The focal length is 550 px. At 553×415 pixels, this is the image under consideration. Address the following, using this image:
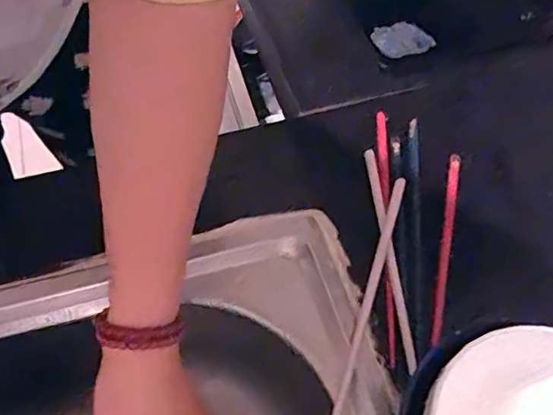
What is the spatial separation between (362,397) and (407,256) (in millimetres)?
121

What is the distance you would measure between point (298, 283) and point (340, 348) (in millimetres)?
60

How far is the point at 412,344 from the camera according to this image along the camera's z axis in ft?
1.409

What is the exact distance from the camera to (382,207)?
0.482 meters

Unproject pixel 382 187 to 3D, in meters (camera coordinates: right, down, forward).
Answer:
(0.092, -0.017, 0.495)

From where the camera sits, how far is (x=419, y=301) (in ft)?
1.456

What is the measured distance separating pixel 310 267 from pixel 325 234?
3.6 cm

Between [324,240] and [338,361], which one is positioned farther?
[324,240]

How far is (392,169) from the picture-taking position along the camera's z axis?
511mm

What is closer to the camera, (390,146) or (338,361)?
(338,361)

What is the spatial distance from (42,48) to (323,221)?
0.308 meters

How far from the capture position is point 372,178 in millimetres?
500

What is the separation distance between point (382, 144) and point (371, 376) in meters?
0.222

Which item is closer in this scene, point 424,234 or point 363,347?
point 363,347

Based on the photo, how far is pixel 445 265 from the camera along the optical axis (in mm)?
468

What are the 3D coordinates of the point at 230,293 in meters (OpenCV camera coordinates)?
(-0.037, 0.069, 0.437)

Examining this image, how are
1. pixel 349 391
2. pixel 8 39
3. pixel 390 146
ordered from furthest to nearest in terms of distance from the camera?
1. pixel 390 146
2. pixel 8 39
3. pixel 349 391

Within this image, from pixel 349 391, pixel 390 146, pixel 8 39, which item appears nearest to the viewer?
pixel 349 391

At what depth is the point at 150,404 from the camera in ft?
1.056

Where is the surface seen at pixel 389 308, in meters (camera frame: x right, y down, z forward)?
(0.089, 0.080, 0.446)

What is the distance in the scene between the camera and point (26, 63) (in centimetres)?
49.8

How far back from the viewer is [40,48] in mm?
499

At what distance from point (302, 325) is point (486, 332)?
13.7 centimetres
